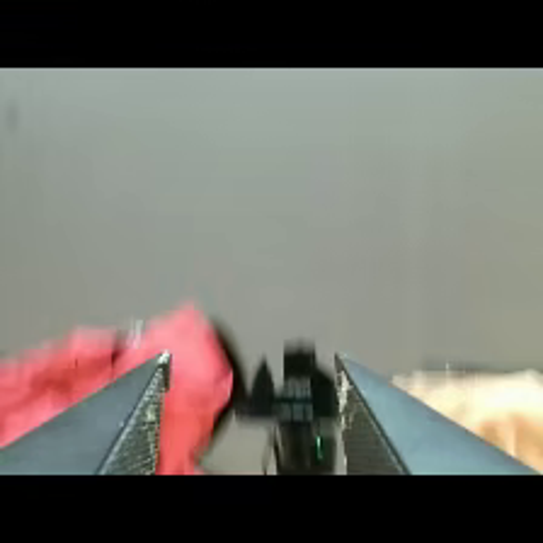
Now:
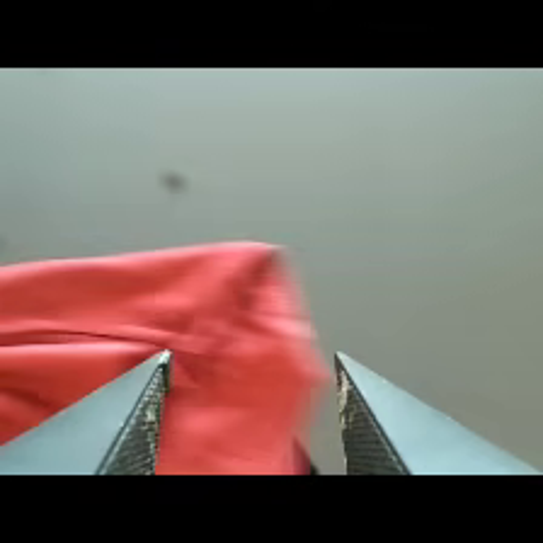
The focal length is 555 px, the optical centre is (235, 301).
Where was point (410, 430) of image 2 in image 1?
on the gripper
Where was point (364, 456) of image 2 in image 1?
on the gripper
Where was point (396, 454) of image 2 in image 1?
on the gripper
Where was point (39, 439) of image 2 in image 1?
on the gripper
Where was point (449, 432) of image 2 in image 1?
on the gripper
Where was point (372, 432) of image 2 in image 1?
on the gripper
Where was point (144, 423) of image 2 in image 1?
on the gripper
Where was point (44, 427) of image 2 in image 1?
on the gripper
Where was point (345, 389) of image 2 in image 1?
on the gripper
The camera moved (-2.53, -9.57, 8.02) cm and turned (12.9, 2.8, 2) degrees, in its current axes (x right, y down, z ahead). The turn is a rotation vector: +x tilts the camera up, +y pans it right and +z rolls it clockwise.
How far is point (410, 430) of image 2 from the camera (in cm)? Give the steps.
In image 1: it moves with the camera, so can't triangulate
Estimated depth ≈ 11.5 cm
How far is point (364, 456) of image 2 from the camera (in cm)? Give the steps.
In image 1: it moves with the camera, so can't triangulate
Estimated depth ≈ 13.8 cm
